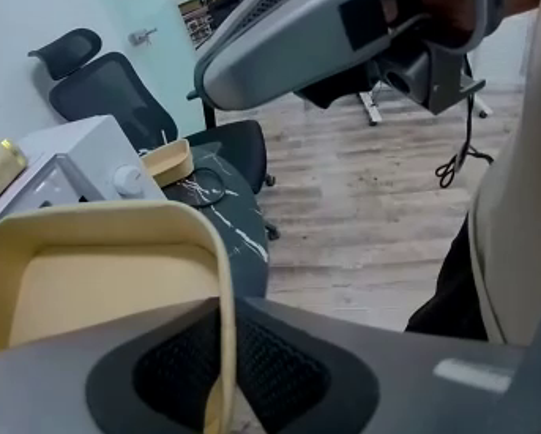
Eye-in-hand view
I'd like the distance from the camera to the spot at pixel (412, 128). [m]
1.569 m.

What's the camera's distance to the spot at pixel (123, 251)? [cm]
12.9 cm.

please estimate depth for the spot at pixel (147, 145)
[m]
0.897 m.

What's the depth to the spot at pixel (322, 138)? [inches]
66.1 in.

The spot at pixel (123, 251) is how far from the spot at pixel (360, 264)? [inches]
43.1 in.

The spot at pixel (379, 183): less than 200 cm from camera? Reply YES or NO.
YES.

